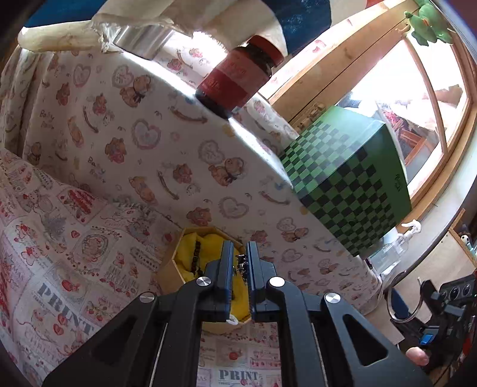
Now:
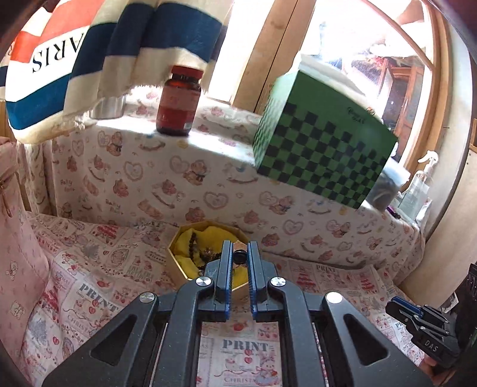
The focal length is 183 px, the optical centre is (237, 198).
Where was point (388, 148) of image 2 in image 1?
[401, 216]
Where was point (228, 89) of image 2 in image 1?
[272, 88]
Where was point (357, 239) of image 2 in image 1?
[335, 279]
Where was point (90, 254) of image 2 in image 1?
[52, 231]
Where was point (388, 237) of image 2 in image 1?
[357, 283]
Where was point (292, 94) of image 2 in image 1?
[370, 142]
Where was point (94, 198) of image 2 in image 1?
[75, 149]
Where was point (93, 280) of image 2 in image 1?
[56, 279]
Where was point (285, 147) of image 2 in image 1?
[337, 186]
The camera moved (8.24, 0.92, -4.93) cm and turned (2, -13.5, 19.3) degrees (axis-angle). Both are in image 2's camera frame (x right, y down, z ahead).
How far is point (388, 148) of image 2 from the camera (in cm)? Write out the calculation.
In image 1: (401, 216)
Lens distortion: too large to triangulate
Estimated depth: about 18.5 cm
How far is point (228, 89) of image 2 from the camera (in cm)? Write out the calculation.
In image 1: (272, 88)
Lens distortion: too large to triangulate
Estimated depth: about 34.3 cm
